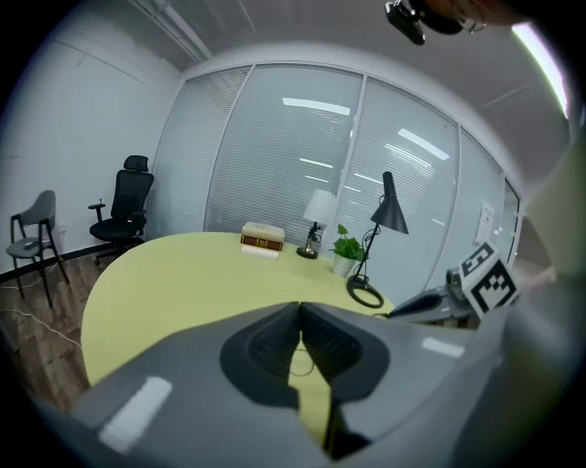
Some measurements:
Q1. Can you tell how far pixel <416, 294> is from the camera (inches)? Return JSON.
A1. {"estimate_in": 38.9}

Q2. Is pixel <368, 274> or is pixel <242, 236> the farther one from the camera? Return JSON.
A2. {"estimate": "pixel <368, 274>"}

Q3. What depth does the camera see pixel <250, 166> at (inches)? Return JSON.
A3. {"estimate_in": 40.5}

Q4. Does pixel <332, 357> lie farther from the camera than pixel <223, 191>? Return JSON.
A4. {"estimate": false}

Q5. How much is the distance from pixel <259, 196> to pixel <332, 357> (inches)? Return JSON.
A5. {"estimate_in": 43.3}

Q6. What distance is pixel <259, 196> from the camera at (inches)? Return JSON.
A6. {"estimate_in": 41.5}

